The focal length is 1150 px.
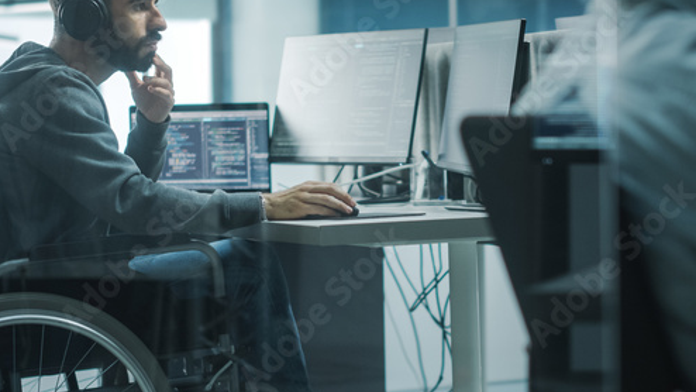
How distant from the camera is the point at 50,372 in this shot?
7.10ft

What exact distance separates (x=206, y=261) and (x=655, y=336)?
1.49 meters

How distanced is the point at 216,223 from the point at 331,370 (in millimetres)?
914

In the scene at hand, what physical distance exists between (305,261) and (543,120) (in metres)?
1.97

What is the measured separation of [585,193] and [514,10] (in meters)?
2.94

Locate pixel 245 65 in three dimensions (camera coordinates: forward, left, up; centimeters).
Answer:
(341, 29, 38)

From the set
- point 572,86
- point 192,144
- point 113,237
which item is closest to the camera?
point 572,86

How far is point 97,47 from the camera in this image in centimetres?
249

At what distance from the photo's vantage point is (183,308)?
223cm

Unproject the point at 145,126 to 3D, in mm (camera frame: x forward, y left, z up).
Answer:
(2699, 460, 159)

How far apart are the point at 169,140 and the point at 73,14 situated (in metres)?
0.56

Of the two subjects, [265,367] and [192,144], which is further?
[192,144]

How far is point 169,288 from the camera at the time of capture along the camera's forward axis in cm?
223

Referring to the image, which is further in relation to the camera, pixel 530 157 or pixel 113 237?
pixel 113 237

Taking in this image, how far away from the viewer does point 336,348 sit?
10.0 ft

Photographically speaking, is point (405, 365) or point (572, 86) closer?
point (572, 86)

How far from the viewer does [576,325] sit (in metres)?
1.09

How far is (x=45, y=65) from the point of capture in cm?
229

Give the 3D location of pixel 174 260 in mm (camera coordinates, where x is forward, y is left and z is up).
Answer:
(2312, 341, -127)

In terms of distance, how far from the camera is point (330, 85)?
282 centimetres

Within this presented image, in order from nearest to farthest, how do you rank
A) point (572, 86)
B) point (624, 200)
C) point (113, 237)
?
point (624, 200) < point (572, 86) < point (113, 237)

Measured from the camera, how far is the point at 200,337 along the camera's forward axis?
2.21m

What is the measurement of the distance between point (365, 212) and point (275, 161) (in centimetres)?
54
